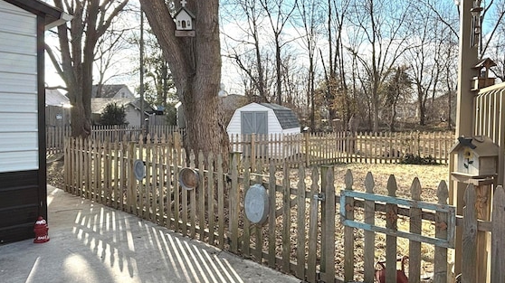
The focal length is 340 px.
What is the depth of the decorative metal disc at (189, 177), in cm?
449.2
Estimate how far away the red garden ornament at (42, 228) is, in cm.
442.0
